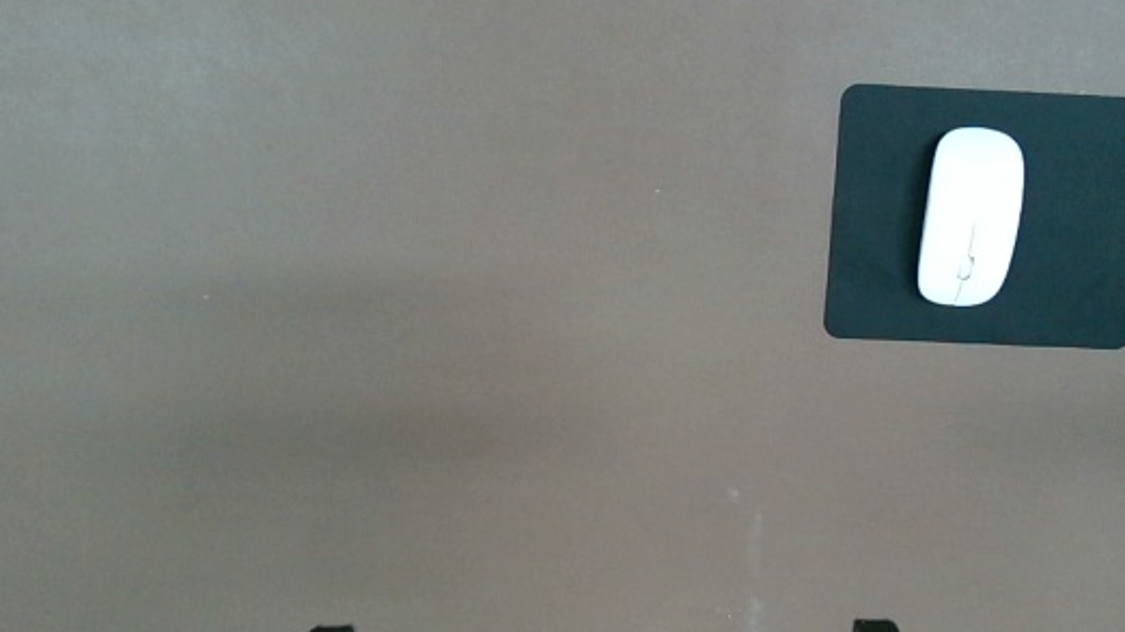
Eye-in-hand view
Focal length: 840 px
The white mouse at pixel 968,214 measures 5.9 centimetres across.
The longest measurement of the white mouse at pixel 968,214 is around 11.1 centimetres.
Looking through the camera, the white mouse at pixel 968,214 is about 51.5 centimetres away.
